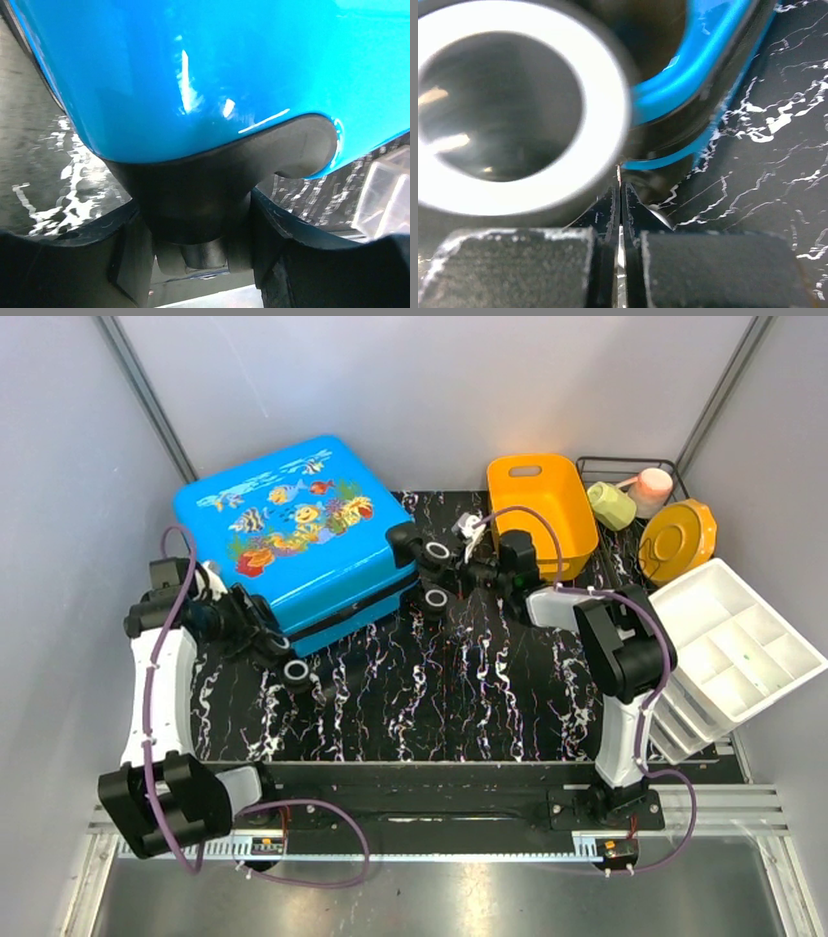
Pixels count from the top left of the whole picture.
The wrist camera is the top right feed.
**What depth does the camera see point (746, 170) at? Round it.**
The depth at point (746, 170) is 25 cm.

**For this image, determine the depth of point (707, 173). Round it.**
The photo places point (707, 173) at a depth of 25 cm.

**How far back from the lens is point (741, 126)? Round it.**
The distance between the lens and point (741, 126) is 27 cm.

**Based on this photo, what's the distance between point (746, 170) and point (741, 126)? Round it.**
The actual distance between point (746, 170) and point (741, 126) is close to 5 cm.

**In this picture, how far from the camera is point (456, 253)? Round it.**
In camera coordinates, point (456, 253) has a depth of 3 cm.

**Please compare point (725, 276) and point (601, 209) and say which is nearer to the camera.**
Weighing point (725, 276) against point (601, 209) for camera distance, the nearer is point (725, 276).

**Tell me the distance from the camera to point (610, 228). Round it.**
The range from the camera to point (610, 228) is 8 cm.

